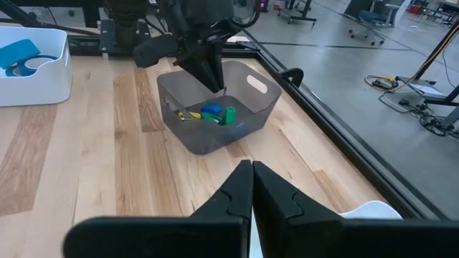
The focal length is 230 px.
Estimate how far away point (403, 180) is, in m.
1.770
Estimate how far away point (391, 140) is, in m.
2.169
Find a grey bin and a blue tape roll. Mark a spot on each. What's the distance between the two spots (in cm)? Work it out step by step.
Grey bin: at (185, 95), depth ≈ 45.2 cm
Blue tape roll: at (27, 71), depth ≈ 39.3 cm
Offset in the image plane ≈ 26.0 cm
Depth offset = 45.2 - 39.3 = 5.9 cm
Straight-line distance = sqrt(offset in the image plane^2 + depth offset^2) = sqrt(26.0^2 + 5.9^2) = 26.7 cm
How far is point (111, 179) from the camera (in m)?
0.318
